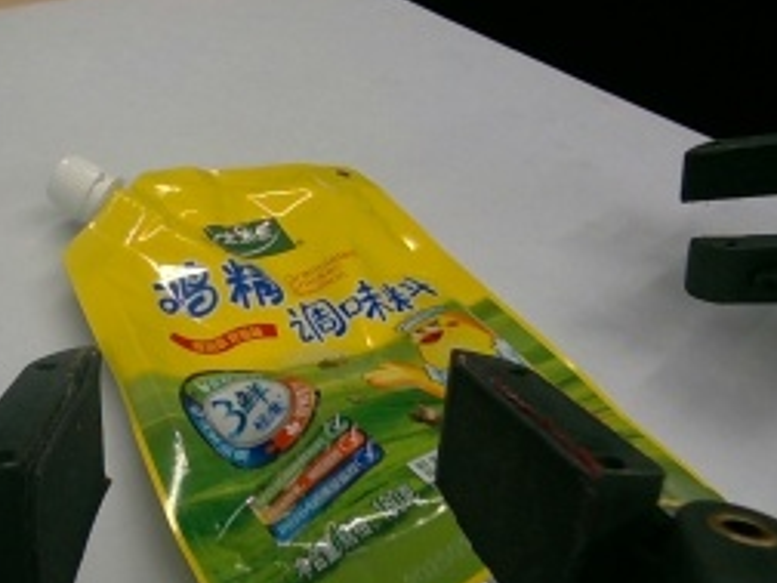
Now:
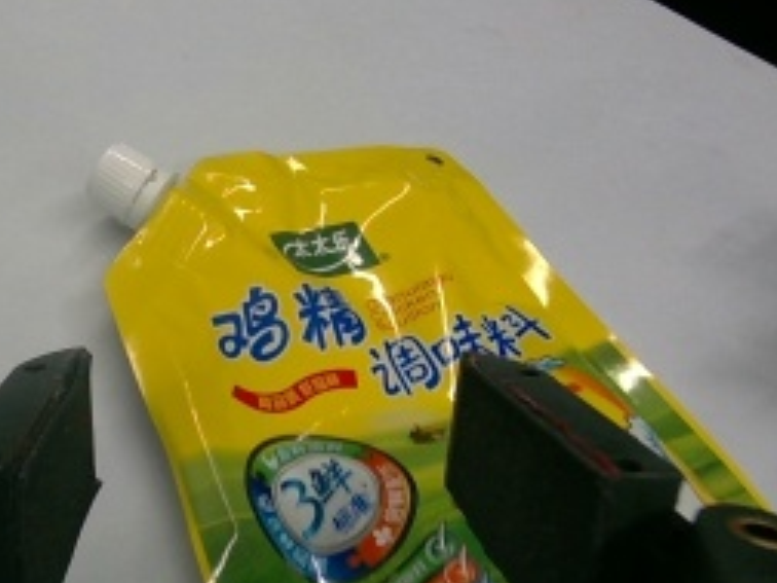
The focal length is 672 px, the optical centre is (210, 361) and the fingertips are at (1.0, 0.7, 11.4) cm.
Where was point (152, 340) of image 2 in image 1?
[104, 301]
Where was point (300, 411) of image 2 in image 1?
[229, 353]
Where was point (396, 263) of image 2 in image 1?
[310, 247]
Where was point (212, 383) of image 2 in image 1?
[153, 330]
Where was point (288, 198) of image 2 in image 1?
[218, 201]
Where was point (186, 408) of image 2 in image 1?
[132, 347]
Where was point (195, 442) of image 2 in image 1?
[138, 368]
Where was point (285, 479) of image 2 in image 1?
[215, 399]
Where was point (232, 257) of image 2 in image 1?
[170, 241]
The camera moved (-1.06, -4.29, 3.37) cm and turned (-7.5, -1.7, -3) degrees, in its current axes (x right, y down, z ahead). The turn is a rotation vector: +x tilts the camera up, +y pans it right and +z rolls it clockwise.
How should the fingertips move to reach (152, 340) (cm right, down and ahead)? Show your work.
In image 1: (104, 301)
Lens distortion: small
Corrected for the turn = (104, 301) rotated by (7.5, 1.7, 3) degrees = (128, 206)
Shift in y = 206 − 340 = -134 px
Pixels from centre = 206 − 361 = -155 px
Depth = (focal length × move down − pixels from centre × move ahead) ÷ shift = (672 × (-4.29) − (-155) × 3.37) ÷ (-134) = (-2882.88 − (-522.35)) ÷ (-134) = -2360.53 ÷ (-134) = 17.6 cm
Right of the camera = (x − centre x) × depth ÷ focal length = (152 − 210) × 17.6 ÷ 672 = -1.5 cm
Down from the camera = (y − centre y) × depth ÷ focal length = (340 − 361) × 17.6 ÷ 672 = -0.6 cm
From the fingertips = (right, down, depth) − fingertips = (-1.5, -0.6, 17.6) − (1.0, 0.7, 11.4) = (-2.5, -1.3, 6.2) cm
Is that point where the fingertips would close? no
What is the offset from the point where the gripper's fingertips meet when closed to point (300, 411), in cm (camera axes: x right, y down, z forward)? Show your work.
In image 1: (229, 353)
Lens distortion: small
Corrected for the turn = (229, 353) rotated by (7.5, 1.7, 3) degrees = (252, 266)
Shift in y = 266 − 411 = -145 px
Pixels from centre = 266 − 361 = -95 px
Depth = (focal length × move down − pixels from centre × move ahead) ÷ shift = (672 × (-4.29) − (-95) × 3.37) ÷ (-145) = (-2882.88 − (-320.15)) ÷ (-145) = -2562.73 ÷ (-145) = 17.7 cm
Right of the camera = (x − centre x) × depth ÷ focal length = (300 − 210) × 17.7 ÷ 672 = 2.4 cm
Down from the camera = (y − centre y) × depth ÷ focal length = (411 − 361) × 17.7 ÷ 672 = 1.3 cm
From the fingertips = (right, down, depth) − fingertips = (2.4, 1.3, 17.7) − (1.0, 0.7, 11.4) = (1.4, 0.6, 6.3) cm
Is that point where the fingertips would close? no
